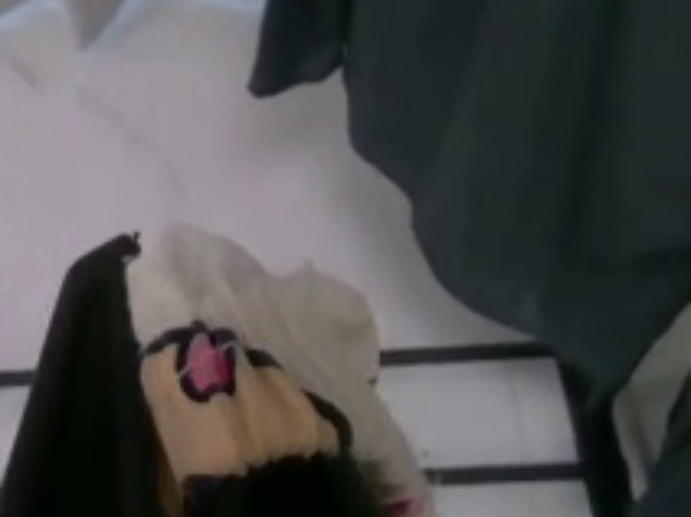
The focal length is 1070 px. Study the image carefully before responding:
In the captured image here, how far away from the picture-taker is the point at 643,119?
0.663 meters

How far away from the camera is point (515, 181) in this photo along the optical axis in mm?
785

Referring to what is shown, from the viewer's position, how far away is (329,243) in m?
1.318

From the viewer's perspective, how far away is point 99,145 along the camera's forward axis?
4.507ft

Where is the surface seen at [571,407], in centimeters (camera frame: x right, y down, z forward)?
(22.9, 16.1, 122.9)

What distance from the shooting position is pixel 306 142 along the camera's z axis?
1393 millimetres

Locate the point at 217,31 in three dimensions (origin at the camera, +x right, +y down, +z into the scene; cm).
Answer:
(-17.5, -30.9, 146.9)

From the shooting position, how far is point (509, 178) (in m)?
0.786

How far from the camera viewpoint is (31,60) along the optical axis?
1432mm

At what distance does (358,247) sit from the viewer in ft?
4.330

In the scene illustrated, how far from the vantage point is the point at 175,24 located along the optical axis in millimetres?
1471

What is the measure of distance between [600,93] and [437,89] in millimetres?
134

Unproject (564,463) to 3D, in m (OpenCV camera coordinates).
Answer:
(0.218, 0.215, 1.198)
